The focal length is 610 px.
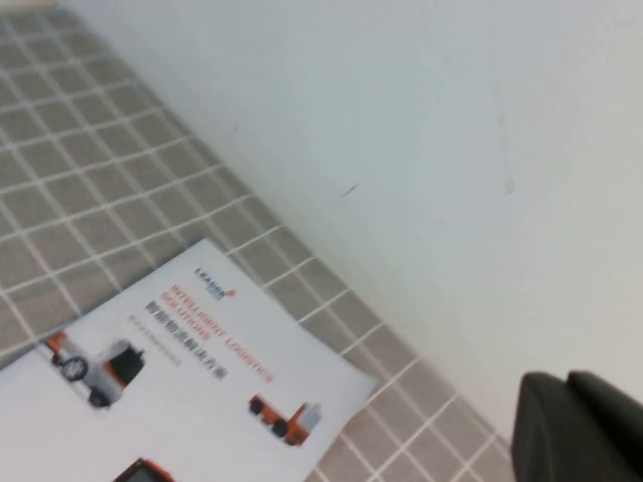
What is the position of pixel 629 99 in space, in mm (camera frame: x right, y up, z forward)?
(187, 94, 372)

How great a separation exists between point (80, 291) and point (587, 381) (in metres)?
0.467

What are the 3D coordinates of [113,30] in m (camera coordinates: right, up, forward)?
(-0.240, 0.260, 0.713)

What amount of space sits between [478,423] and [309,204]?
267 mm

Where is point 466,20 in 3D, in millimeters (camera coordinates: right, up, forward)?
(100, 160, 419)

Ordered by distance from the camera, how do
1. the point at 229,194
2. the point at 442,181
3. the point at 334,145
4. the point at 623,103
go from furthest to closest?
the point at 229,194, the point at 334,145, the point at 442,181, the point at 623,103

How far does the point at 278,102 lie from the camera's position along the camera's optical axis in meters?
0.589

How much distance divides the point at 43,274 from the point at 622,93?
1.463 feet

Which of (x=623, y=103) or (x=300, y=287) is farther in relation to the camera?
(x=300, y=287)

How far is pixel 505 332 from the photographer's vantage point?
522 mm

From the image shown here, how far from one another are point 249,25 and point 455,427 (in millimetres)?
418

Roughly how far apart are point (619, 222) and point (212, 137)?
435mm

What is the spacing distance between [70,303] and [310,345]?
0.683 ft

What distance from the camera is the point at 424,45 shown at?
45.3 cm

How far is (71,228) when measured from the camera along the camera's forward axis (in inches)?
21.41

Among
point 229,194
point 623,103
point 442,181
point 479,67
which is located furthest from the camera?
point 229,194

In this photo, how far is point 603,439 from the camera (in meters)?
0.089

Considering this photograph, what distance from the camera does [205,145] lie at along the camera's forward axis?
681mm

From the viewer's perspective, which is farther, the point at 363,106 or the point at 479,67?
the point at 363,106

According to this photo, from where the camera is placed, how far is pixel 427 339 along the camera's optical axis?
58.8 centimetres

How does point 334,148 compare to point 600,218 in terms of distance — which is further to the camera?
point 334,148

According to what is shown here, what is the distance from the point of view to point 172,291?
0.536m

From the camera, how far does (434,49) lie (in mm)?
447
